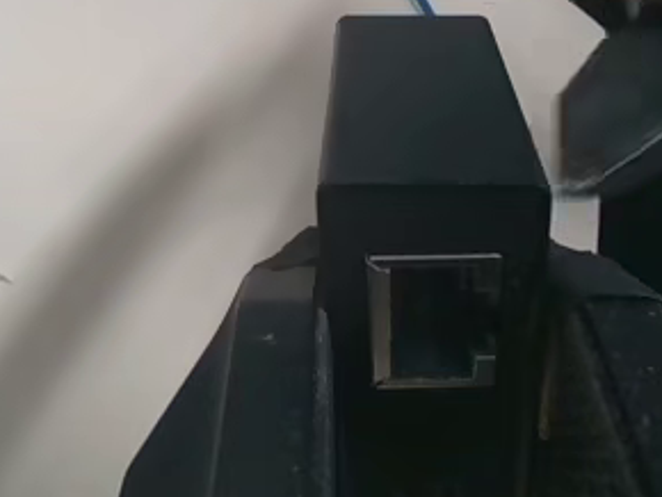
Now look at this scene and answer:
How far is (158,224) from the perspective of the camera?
240 mm

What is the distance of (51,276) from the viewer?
20.8cm

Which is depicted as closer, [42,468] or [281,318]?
[281,318]

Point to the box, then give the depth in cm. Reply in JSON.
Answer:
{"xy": [421, 160], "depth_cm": 7.6}

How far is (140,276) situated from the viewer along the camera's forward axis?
225mm

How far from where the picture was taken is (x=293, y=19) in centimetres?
36.3

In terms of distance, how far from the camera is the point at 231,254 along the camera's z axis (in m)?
0.250

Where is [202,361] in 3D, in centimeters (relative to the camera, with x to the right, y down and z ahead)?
(-1.1, 0.9, 7.5)

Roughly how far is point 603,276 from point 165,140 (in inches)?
8.05

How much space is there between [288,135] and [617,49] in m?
0.141

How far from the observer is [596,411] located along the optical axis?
0.227 ft

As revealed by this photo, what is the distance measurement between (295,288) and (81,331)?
0.132 m

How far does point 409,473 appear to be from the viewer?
8.7cm

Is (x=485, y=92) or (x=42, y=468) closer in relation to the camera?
(x=485, y=92)

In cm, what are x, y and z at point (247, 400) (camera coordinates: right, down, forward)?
(-0.6, 1.1, 7.0)

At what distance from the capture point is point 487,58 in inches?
3.96
